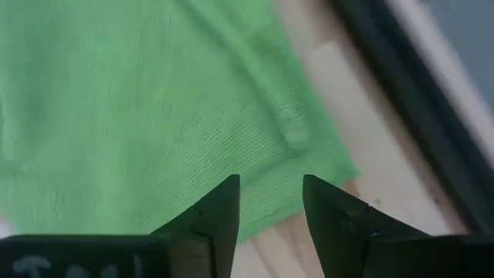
With 0.04 m more along my pointing direction, would I still be short of the green towel at (160,100)?
yes

For alignment with the green towel at (160,100), would you move the gripper left or right? Tell me briefly.
left

